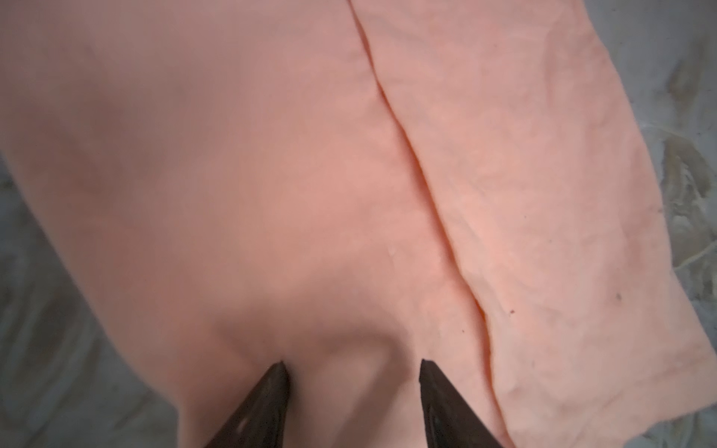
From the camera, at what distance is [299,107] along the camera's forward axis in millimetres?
100

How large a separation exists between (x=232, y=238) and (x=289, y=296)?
1.15 inches

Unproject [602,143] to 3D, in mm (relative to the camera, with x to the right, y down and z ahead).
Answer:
(135, -46, 136)

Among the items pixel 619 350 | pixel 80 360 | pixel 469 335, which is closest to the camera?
pixel 80 360

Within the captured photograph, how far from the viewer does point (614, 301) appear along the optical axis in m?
0.132

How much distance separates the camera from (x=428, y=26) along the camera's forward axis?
0.114 metres

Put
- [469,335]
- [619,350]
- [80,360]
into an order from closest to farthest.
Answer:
[80,360]
[469,335]
[619,350]

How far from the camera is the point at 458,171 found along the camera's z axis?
11.5cm

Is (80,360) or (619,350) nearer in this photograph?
(80,360)

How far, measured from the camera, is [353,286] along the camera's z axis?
101mm

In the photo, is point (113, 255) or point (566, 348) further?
point (566, 348)

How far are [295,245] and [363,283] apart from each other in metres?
0.030

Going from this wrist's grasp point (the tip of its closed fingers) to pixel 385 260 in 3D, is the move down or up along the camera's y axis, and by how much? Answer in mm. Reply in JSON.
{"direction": "up", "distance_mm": 41}

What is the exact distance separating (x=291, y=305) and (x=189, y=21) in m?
0.104

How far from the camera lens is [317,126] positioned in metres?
0.101

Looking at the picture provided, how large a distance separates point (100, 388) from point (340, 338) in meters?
0.080

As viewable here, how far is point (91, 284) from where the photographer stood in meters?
0.082

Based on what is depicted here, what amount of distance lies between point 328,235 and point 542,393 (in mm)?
122

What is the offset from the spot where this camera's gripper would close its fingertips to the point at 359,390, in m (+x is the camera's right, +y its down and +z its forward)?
(0.003, 0.007, 0.005)

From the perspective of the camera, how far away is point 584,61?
0.444ft

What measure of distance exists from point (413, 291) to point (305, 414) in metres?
0.061

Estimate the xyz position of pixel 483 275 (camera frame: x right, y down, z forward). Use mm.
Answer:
(59, 17, 114)

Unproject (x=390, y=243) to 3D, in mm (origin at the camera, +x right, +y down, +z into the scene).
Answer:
(15, 4, 105)

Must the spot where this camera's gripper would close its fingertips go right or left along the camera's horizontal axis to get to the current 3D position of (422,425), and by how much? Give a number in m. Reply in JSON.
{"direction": "right", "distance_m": 0.029}

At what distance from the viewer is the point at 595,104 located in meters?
0.136

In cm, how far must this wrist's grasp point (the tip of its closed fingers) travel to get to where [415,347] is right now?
2.9

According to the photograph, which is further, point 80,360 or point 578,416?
point 578,416
